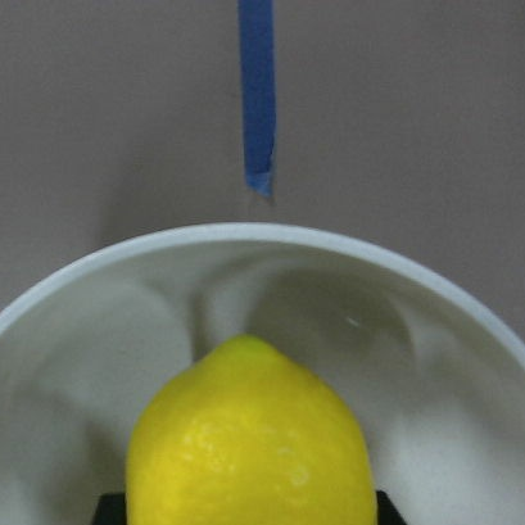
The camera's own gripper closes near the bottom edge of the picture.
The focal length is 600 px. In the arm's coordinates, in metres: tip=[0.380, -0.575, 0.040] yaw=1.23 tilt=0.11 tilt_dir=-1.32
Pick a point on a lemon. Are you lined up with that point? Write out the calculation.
Lemon: at (253, 516)
Spot straight below the gripper: (241, 522)
Error right in the picture: about 0.004 m
Error up in the picture: about 0.014 m
Picture right, in the arm's axes = (cos(yaw), sin(yaw)) = (cos(1.23), sin(1.23)) = (0.334, 0.942)
Picture up, in the arm's axes = (-sin(yaw), cos(yaw)) = (-0.942, 0.334)
Move = error right * picture right + error up * picture up = 0.004 * (0.334, 0.942) + 0.014 * (-0.942, 0.334) = (-0.012, 0.008) m
Target = tip + move = (0.380, -0.575) + (-0.012, 0.008) = (0.368, -0.567) m
Distance to move = sqrt((-0.012)^2 + 0.008^2) = 0.014 m
Lined up (within 0.02 m)? 0.014 < 0.02, so yes
